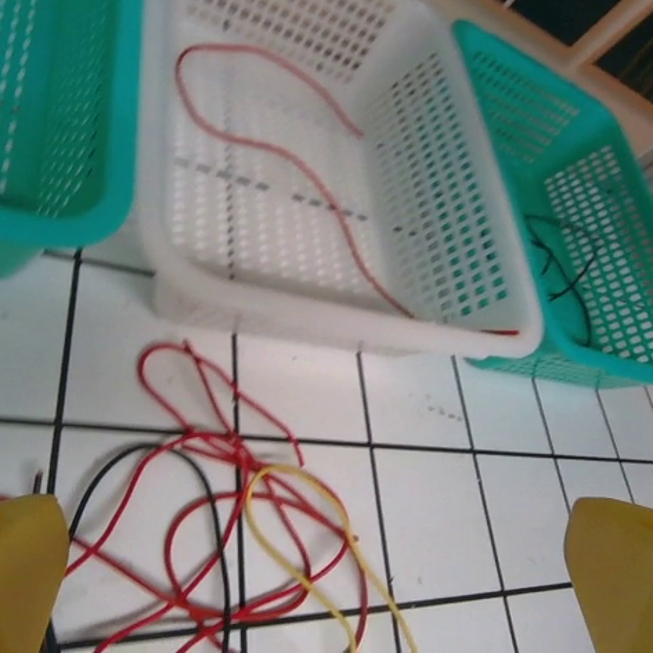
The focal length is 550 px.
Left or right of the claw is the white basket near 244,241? left
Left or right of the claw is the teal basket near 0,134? left
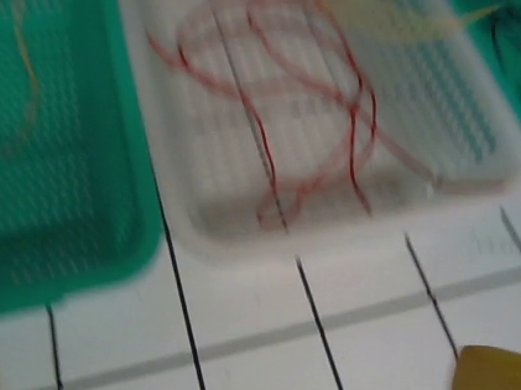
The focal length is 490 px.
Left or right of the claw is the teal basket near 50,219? left
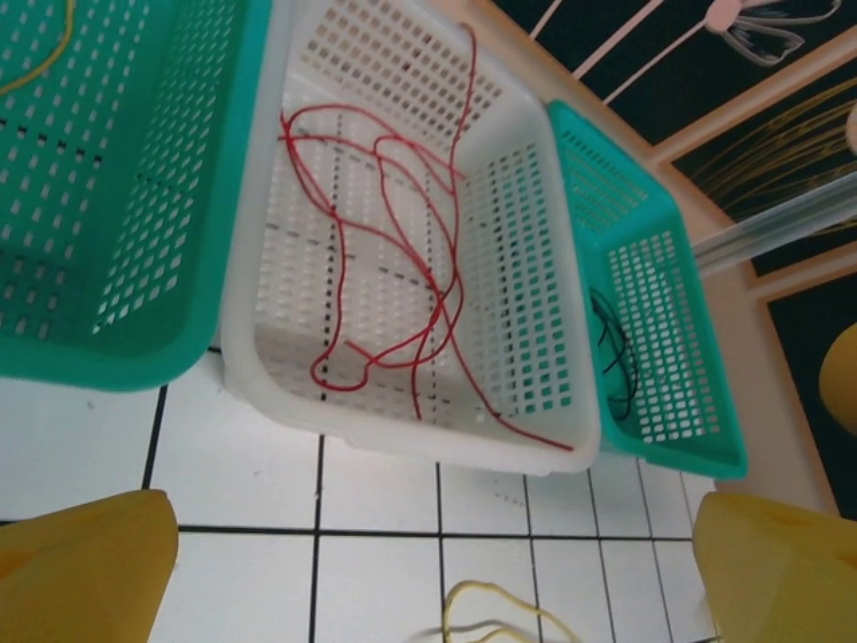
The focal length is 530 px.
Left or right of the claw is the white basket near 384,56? left
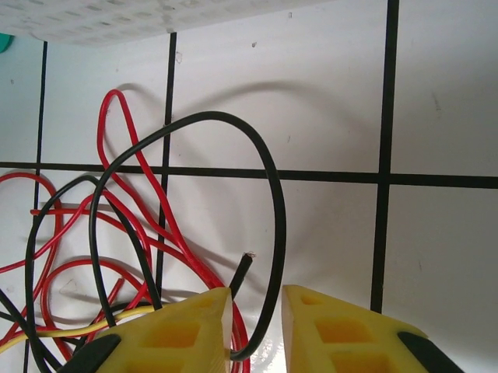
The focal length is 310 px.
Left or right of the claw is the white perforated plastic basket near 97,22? left
